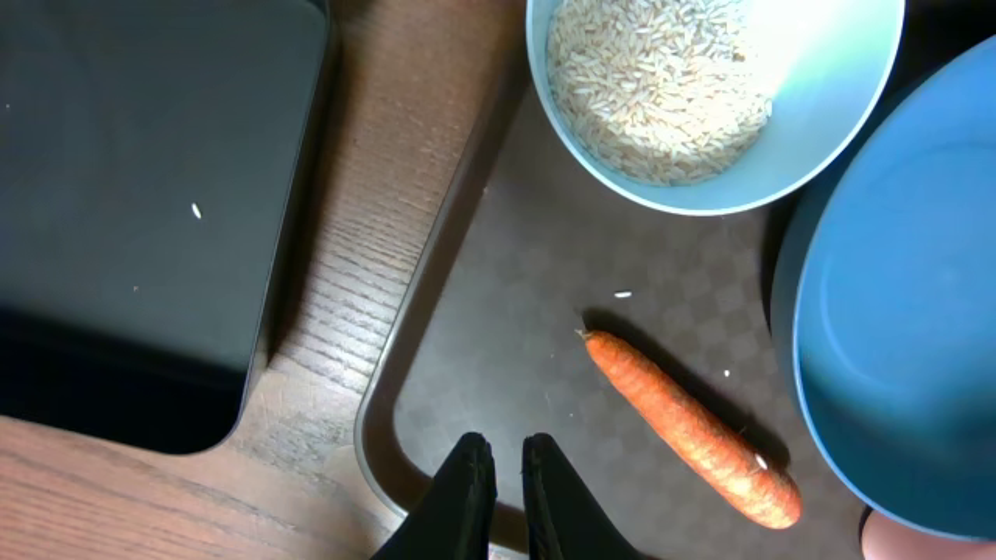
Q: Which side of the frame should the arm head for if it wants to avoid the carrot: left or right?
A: Left.
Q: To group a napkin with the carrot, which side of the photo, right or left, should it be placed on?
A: Right.
